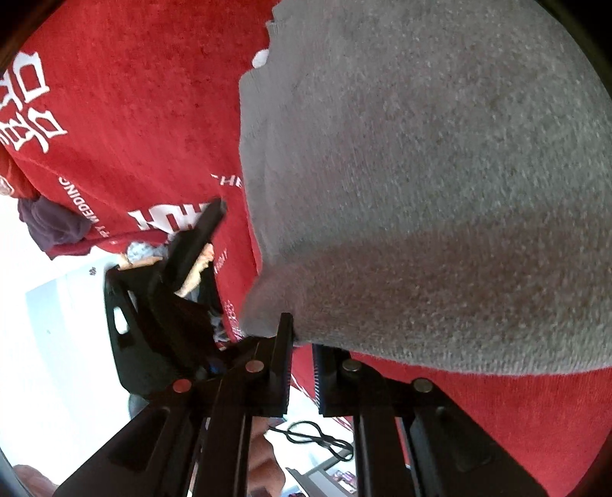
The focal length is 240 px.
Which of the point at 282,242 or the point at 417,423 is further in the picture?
the point at 282,242

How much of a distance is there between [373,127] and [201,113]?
279mm

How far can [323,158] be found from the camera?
0.381ft

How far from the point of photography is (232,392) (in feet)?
0.197

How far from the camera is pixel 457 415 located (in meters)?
0.044

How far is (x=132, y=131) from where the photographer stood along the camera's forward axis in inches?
9.37

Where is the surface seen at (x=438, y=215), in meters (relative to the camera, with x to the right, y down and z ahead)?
(0.046, -0.015, 0.068)

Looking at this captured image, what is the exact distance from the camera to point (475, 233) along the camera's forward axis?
5.7 centimetres

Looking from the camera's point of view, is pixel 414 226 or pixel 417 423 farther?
pixel 414 226

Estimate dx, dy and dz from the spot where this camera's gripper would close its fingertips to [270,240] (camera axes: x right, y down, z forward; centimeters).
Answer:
(-2.3, -5.1, 4.1)

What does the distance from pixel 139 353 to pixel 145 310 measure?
2.9 centimetres

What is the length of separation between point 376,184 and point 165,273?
0.112 meters

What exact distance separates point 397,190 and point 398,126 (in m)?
0.024

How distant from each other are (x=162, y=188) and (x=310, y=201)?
0.452m

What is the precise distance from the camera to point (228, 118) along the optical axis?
27.8 cm

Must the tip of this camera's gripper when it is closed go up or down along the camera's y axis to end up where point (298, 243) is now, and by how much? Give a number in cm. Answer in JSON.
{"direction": "up", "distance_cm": 4.7}

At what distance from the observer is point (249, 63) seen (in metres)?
0.192

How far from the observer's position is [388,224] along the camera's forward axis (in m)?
0.089

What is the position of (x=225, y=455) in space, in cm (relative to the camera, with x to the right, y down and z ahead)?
(-1.7, 4.5, 3.8)

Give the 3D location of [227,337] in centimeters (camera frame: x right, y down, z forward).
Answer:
(-30.7, 32.2, 92.4)

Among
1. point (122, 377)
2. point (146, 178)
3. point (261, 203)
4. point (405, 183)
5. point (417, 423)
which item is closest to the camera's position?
point (417, 423)

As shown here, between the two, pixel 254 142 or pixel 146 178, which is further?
pixel 146 178

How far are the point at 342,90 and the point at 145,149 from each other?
1.160 feet

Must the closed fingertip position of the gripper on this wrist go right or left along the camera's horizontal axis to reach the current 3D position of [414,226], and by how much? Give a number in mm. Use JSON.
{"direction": "right", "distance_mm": 40}

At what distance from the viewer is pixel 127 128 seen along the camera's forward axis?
0.227 metres

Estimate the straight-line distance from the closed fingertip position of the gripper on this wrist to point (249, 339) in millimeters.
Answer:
72

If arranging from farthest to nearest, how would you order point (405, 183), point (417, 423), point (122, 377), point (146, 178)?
point (146, 178), point (122, 377), point (405, 183), point (417, 423)
